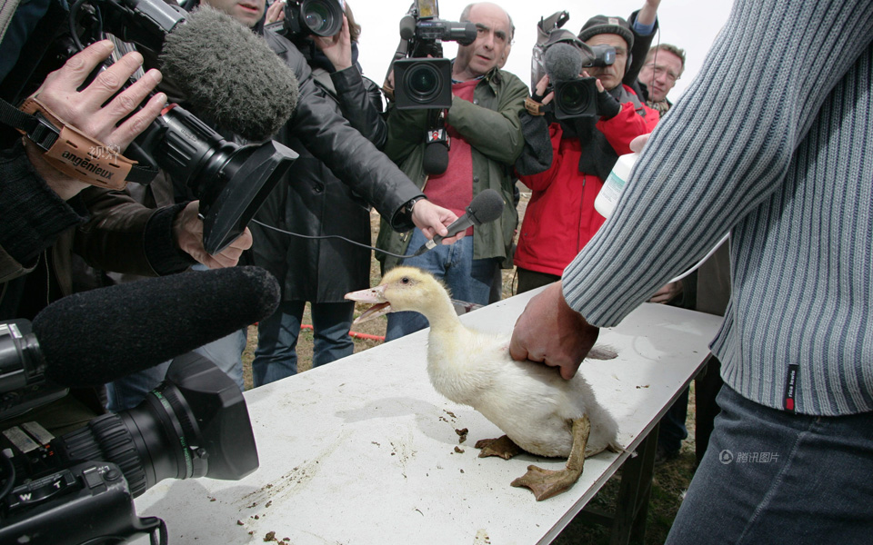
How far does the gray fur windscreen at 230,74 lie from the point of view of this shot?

approx. 74.6 cm

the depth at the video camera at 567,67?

approx. 169.2 cm

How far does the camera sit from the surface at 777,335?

approx. 61.0 cm

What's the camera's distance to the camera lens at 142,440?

approx. 61.1 cm

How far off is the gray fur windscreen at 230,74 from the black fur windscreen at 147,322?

approx. 36.7 cm

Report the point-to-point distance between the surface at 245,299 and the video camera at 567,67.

approx. 138.7 cm

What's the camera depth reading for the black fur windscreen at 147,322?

approx. 49.3 cm

